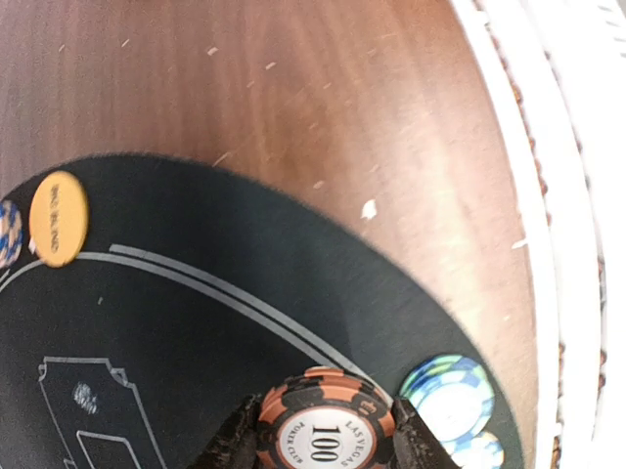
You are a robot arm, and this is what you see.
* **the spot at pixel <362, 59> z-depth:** 0.13 metres.
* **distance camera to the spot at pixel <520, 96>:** 0.12 metres.
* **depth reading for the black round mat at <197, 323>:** 0.13 metres.
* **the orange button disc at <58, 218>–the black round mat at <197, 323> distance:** 0.10 metres.
